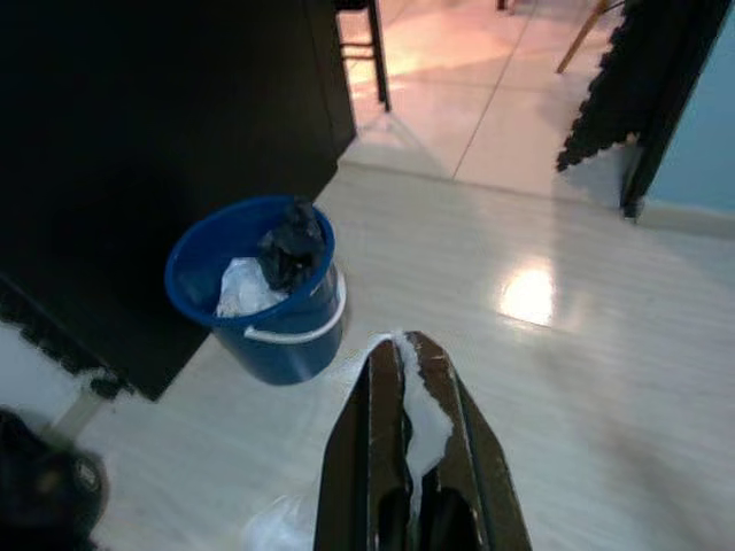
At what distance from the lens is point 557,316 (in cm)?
95.5

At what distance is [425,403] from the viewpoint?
0.253ft

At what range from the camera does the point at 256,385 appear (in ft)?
3.08

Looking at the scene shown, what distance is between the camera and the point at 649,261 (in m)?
1.01

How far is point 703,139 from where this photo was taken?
89.2 centimetres

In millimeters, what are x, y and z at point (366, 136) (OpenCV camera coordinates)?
(-18, -426, 1425)

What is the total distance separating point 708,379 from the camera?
846 millimetres

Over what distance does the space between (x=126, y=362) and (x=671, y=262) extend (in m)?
1.11

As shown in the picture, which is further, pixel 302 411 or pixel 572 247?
pixel 572 247

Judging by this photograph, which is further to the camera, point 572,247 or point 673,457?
point 572,247

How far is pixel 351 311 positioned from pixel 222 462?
38.8cm

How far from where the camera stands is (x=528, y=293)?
3.282 feet

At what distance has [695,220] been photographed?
101.4 cm

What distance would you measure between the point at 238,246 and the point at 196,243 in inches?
3.57

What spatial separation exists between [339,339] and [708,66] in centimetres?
83.1

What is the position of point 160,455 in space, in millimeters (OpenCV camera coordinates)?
(-400, 338, 872)

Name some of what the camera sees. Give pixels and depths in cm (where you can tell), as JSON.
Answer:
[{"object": "bucket", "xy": [255, 308]}, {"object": "crumpled white tissue", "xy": [425, 421], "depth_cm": 7.5}]
